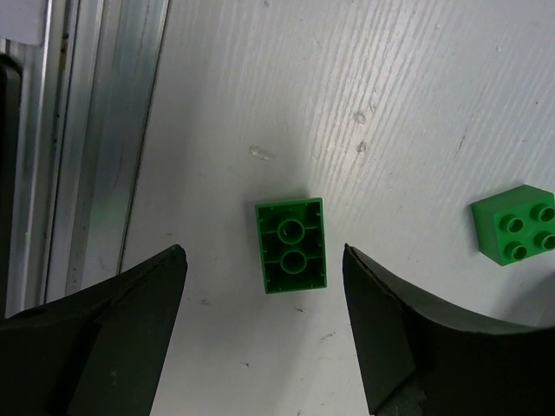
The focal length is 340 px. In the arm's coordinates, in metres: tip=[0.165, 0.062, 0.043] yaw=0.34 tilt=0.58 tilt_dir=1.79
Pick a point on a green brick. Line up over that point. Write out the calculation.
Green brick: at (291, 224)
Going straight down, the gripper lands at: (262, 237)
Gap right in the image ≈ 0.014 m
Gap up in the image ≈ 0.004 m
Image right, in the arm's axes = (cos(yaw), sin(yaw)) = (cos(0.34), sin(0.34)) = (0.943, 0.333)
Image up, in the arm's axes = (-sin(yaw), cos(yaw)) = (-0.333, 0.943)
Move = gap right × image right + gap up × image up = 0.014 × (0.943, 0.333) + 0.004 × (-0.333, 0.943) = (0.012, 0.008) m
New position = tip + move = (0.165, 0.062) + (0.012, 0.008) = (0.177, 0.070) m
Distance to move = √(0.012² + 0.008²) = 0.014 m
Already lined up (within 0.02 m)? 0.014 < 0.02, so yes
